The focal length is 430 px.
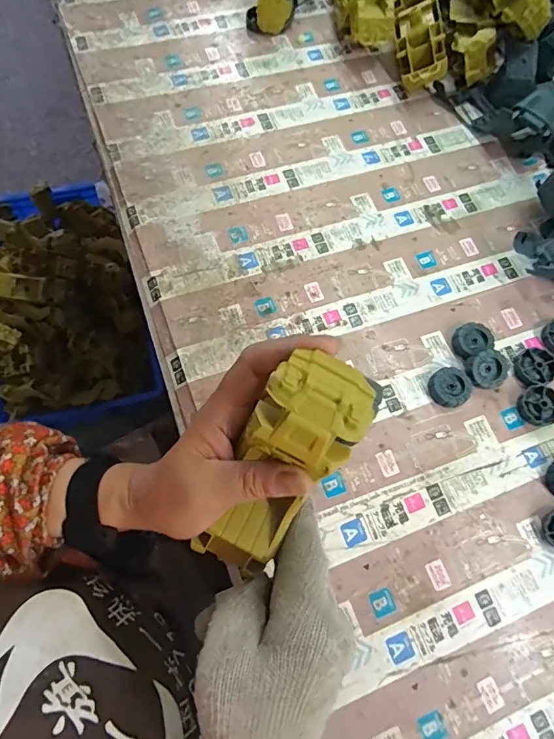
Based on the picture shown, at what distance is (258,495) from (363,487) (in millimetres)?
187

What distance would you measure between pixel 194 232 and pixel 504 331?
0.353 m

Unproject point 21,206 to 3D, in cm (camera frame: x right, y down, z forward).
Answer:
(-69.4, -44.0, 117.1)

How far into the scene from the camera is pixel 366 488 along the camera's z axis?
1.295 feet

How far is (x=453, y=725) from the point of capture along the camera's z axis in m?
0.344

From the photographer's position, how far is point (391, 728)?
1.120ft

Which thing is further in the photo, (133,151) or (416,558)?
(133,151)

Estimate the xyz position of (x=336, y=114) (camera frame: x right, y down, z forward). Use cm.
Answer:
(7.7, -32.7, 55.5)

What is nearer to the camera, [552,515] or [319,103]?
[552,515]

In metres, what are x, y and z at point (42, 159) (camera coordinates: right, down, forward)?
(-0.763, -0.681, 1.403)

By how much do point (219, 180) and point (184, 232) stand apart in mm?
83

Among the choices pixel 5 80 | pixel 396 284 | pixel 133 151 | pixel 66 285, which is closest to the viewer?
pixel 396 284

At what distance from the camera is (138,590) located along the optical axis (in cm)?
37.4

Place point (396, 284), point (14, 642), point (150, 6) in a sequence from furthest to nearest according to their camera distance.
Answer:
point (150, 6), point (396, 284), point (14, 642)

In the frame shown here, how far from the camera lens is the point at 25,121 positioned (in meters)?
1.474

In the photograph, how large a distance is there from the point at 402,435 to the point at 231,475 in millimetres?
226

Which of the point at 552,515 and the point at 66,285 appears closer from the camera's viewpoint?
the point at 552,515

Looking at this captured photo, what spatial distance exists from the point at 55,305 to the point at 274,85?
0.628 meters

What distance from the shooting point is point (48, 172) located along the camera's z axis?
1.400 m

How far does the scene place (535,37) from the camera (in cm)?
52.3

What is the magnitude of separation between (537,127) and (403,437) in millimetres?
394

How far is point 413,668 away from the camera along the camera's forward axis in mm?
356

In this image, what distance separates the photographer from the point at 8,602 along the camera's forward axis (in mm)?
254
